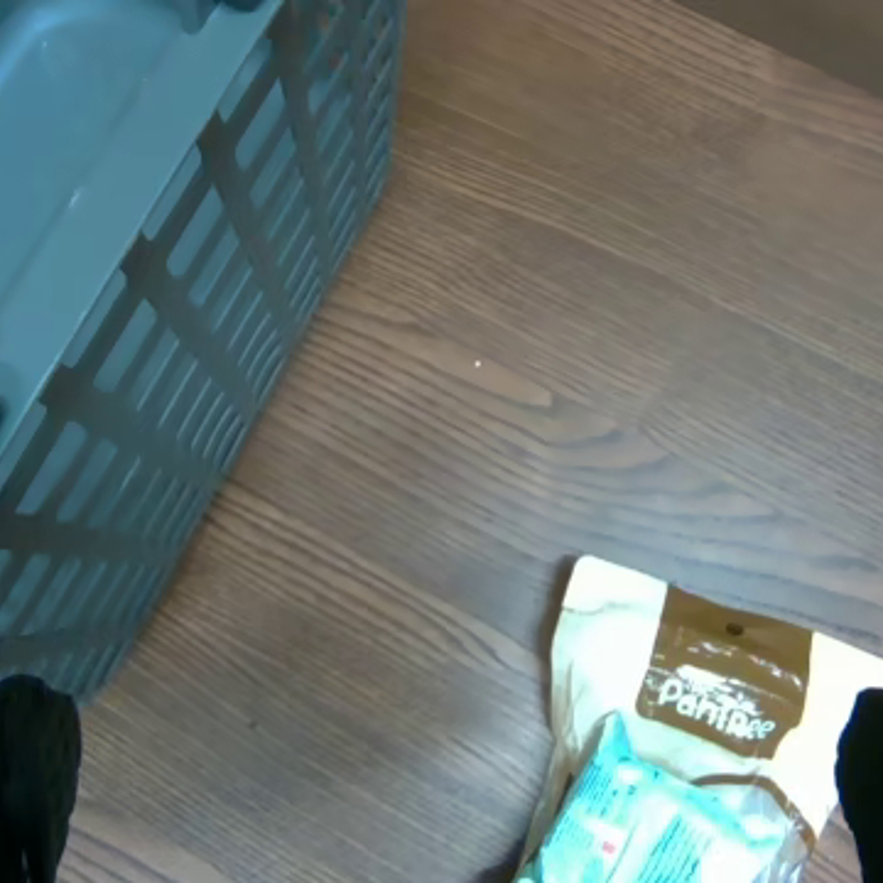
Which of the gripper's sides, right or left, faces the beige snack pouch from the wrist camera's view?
right
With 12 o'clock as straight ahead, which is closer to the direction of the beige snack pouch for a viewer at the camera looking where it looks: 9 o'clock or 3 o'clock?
3 o'clock
